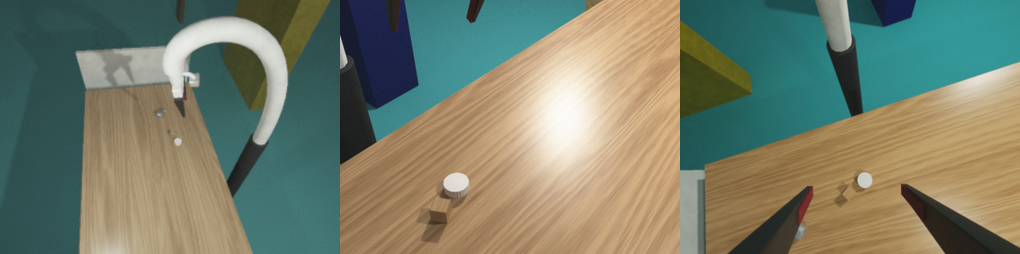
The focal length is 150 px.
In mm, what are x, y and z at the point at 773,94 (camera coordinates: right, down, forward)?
(-743, -323, 1461)

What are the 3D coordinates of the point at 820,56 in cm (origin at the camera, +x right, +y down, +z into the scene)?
(-29.6, -70.7, 150.6)

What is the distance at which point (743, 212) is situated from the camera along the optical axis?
0.379 meters

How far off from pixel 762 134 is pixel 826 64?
0.900 metres

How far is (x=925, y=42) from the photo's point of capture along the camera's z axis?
140.1 cm

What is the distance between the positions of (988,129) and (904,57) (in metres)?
1.227

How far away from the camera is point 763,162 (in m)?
0.406

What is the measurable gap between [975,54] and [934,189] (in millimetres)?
1537

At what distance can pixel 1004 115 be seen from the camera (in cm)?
36.2

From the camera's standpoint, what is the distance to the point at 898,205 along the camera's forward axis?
0.341 m

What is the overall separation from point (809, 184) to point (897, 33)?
161.6 cm

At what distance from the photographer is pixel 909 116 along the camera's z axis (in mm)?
390

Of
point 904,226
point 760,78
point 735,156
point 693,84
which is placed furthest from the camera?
point 760,78

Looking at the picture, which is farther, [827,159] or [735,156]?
[735,156]

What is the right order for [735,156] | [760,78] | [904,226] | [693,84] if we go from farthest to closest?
[760,78] → [693,84] → [735,156] → [904,226]

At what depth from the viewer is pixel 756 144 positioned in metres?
1.346

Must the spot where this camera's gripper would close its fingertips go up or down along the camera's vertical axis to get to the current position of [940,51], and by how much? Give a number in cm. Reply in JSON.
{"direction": "up", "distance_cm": 74.3}

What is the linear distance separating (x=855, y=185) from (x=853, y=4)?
194.3cm

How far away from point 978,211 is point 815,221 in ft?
1.179

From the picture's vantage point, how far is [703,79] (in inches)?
46.20

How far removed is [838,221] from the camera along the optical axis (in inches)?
13.69

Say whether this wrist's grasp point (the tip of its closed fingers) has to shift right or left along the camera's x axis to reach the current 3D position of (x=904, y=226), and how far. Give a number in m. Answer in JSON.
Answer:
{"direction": "right", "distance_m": 0.114}

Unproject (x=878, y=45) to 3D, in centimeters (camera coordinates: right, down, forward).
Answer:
(28.1, -79.1, 145.5)

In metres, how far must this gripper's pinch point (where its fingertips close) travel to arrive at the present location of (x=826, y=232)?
0.285

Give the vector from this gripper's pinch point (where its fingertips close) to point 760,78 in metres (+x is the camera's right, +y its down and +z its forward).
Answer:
(-0.913, -0.553, 1.391)

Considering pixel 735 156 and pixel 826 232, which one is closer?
pixel 826 232

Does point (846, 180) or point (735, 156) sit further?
point (735, 156)
